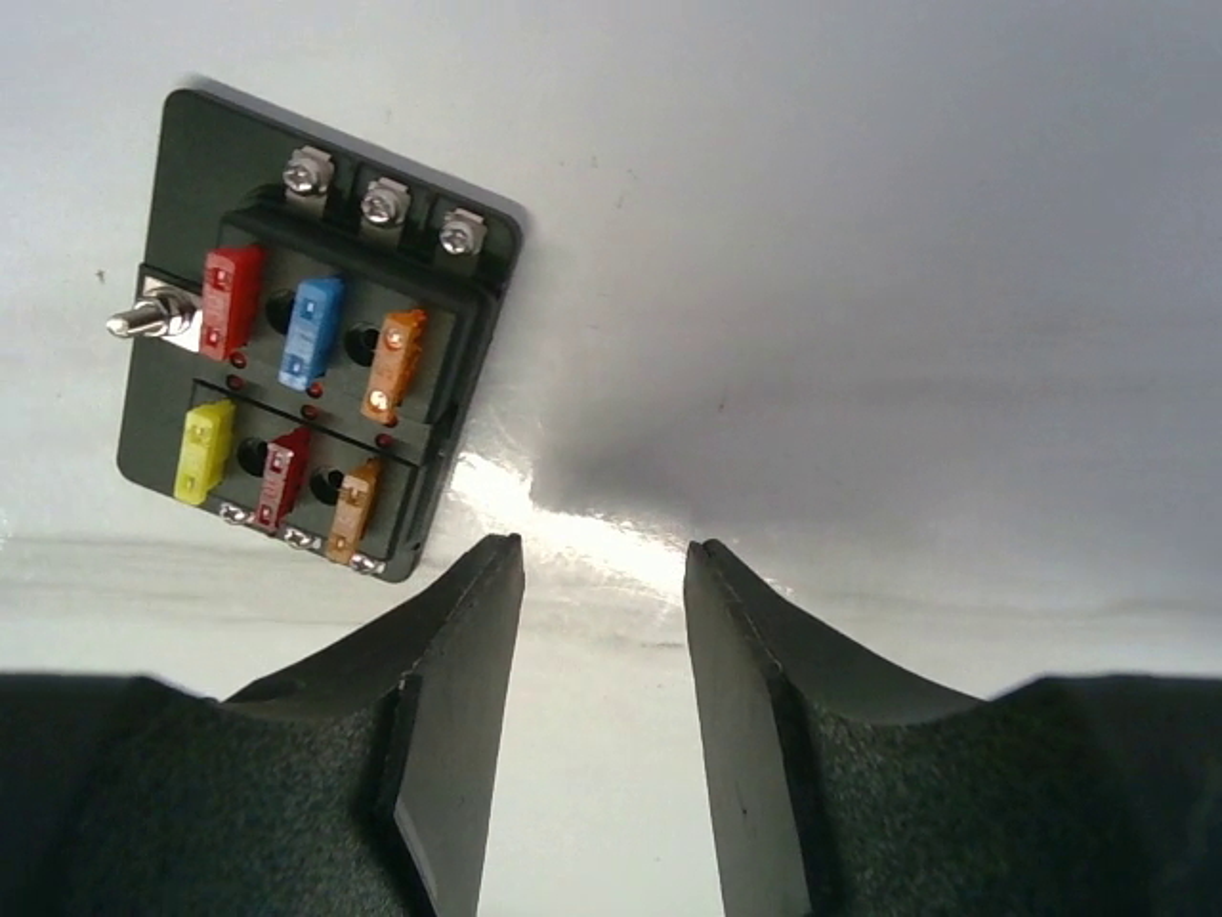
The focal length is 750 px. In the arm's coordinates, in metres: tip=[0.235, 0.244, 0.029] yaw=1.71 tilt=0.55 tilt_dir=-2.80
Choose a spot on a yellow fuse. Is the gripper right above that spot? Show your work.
Yellow fuse: at (210, 421)
Where the gripper would land: (601, 517)
Error right in the picture ≈ -0.071 m
Error up in the picture ≈ 0.027 m
Picture right, in the arm's axes = (cos(yaw), sin(yaw)) = (cos(1.71), sin(1.71)) = (-0.139, 0.990)
Picture up, in the arm's axes = (-sin(yaw), cos(yaw)) = (-0.990, -0.139)
Move = error right × picture right + error up × picture up = -0.071 × (-0.139, 0.990) + 0.027 × (-0.990, -0.139) = (-0.017, -0.074) m
New position = tip + move = (0.235, 0.244) + (-0.017, -0.074) = (0.218, 0.170) m
Distance to move = √((-0.017)² + (-0.074)²) = 0.076 m
Lined up (within 0.02 m)? 0.076 ≥ 0.02, so no
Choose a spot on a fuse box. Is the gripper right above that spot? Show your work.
Fuse box: at (308, 325)
Where the gripper would land: (601, 517)
Error right in the picture ≈ -0.046 m
Error up in the picture ≈ 0.047 m
Picture right, in the arm's axes = (cos(yaw), sin(yaw)) = (cos(1.71), sin(1.71)) = (-0.139, 0.990)
Picture up, in the arm's axes = (-sin(yaw), cos(yaw)) = (-0.990, -0.139)
Move = error right × picture right + error up × picture up = -0.046 × (-0.139, 0.990) + 0.047 × (-0.990, -0.139) = (-0.040, -0.052) m
New position = tip + move = (0.235, 0.244) + (-0.040, -0.052) = (0.195, 0.192) m
Distance to move = √((-0.040)² + (-0.052)²) = 0.066 m
Lined up (within 0.02 m)? 0.066 ≥ 0.02, so no
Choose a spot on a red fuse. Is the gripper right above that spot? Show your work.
Red fuse: at (231, 268)
Where the gripper would land: (601, 517)
Error right in the picture ≈ -0.058 m
Error up in the picture ≈ 0.057 m
Picture right, in the arm's axes = (cos(yaw), sin(yaw)) = (cos(1.71), sin(1.71)) = (-0.139, 0.990)
Picture up, in the arm's axes = (-sin(yaw), cos(yaw)) = (-0.990, -0.139)
Move = error right × picture right + error up × picture up = -0.058 × (-0.139, 0.990) + 0.057 × (-0.990, -0.139) = (-0.048, -0.065) m
New position = tip + move = (0.235, 0.244) + (-0.048, -0.065) = (0.187, 0.179) m
Distance to move = √((-0.048)² + (-0.065)²) = 0.081 m
Lined up (within 0.02 m)? 0.081 ≥ 0.02, so no
